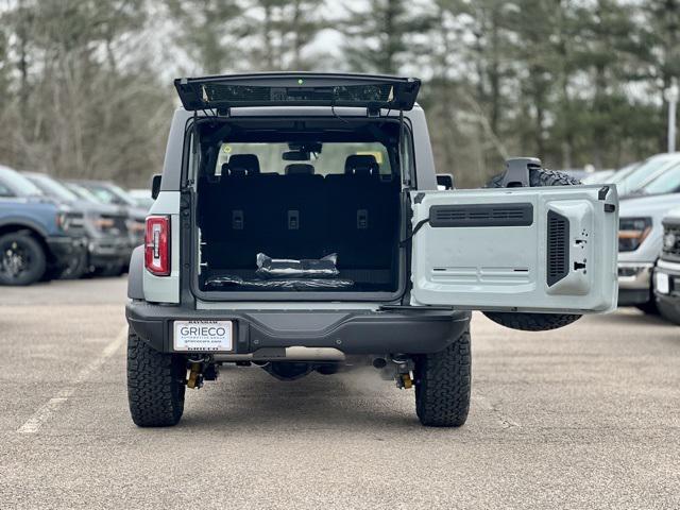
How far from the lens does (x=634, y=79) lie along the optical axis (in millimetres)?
44312

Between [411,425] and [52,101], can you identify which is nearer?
[411,425]

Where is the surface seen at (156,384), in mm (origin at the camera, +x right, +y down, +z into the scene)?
(-998, 703, 7164)

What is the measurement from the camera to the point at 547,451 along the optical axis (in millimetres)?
6754

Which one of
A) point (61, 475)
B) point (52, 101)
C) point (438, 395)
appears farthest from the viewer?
point (52, 101)

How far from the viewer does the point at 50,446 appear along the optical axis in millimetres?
6820

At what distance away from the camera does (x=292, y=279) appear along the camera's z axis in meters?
7.95

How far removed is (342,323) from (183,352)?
2.78 feet

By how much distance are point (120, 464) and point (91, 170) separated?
34080mm

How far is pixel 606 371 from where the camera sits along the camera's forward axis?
10.0 metres

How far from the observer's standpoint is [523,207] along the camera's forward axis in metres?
6.53

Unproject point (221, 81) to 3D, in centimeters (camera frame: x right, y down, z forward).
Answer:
(-60, -89, 671)

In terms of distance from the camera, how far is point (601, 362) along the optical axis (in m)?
10.6

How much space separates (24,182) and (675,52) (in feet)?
92.3

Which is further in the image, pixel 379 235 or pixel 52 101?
pixel 52 101

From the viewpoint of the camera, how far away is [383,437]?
280 inches

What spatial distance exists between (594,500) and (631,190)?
9.93 meters

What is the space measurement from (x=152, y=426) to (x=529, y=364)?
3967 millimetres

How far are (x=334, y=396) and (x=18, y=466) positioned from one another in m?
2.78

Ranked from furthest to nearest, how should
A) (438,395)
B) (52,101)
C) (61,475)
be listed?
(52,101), (438,395), (61,475)

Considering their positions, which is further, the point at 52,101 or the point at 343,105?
the point at 52,101

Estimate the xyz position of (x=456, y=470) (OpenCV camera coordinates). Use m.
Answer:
(0.55, 1.02, 6.23)

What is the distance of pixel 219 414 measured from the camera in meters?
7.88
